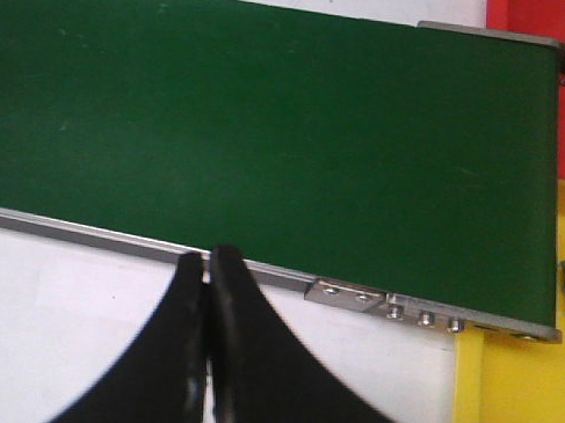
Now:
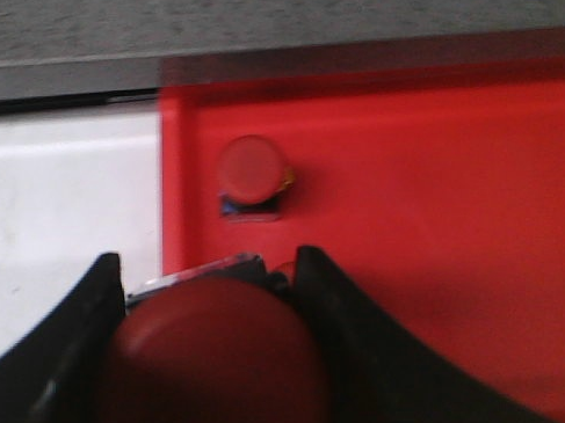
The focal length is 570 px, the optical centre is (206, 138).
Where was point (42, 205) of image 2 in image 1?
out of view
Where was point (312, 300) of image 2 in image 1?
on the gripper
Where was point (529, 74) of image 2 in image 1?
out of view
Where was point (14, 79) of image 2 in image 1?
out of view
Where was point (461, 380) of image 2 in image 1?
on the gripper
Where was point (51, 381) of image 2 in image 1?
on the gripper
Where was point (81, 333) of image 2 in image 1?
on the gripper
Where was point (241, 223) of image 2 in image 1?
out of view
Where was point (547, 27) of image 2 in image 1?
out of view
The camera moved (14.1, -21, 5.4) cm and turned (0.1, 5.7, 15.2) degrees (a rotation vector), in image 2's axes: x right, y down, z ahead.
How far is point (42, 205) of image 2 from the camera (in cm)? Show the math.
In image 1: out of view, so can't triangulate
Depth by eye ≈ 38.5 cm
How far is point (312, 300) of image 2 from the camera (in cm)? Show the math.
In image 1: it moves with the camera, so can't triangulate
Depth by eye ≈ 9.8 cm
